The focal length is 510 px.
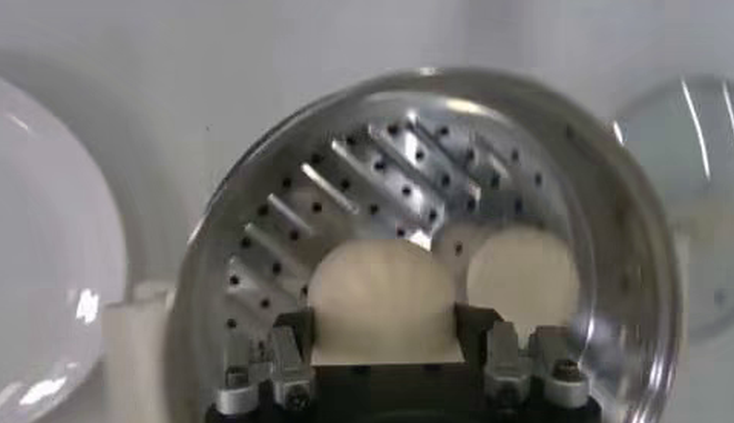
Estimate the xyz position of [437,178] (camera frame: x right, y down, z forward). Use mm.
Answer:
(47, -22, 339)

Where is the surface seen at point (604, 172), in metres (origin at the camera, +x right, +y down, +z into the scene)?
(0.149, -0.025, 0.313)

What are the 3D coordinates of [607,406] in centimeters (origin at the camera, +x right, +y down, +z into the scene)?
(16.2, 13.1, 33.5)

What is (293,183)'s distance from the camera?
0.319 meters

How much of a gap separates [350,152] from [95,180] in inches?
8.78

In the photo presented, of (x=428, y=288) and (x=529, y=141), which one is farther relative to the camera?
(x=529, y=141)

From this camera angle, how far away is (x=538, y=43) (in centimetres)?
49.6

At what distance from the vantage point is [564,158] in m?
0.344

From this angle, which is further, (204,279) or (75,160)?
(75,160)

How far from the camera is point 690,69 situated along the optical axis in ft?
1.755

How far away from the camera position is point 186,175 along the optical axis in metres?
0.446

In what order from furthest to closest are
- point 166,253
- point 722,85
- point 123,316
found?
point 722,85
point 166,253
point 123,316

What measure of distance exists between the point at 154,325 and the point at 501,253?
21.1cm

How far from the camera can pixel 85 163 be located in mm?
403

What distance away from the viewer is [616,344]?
346 millimetres

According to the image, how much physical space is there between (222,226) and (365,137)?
4.13 inches

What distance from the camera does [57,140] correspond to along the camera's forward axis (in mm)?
399

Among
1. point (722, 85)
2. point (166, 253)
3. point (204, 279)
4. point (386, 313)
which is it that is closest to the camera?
point (386, 313)

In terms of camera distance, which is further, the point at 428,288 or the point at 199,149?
the point at 199,149

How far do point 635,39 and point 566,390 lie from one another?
483 mm

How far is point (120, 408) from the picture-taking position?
0.891ft

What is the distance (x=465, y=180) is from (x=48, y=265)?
352mm

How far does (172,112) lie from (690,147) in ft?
1.752
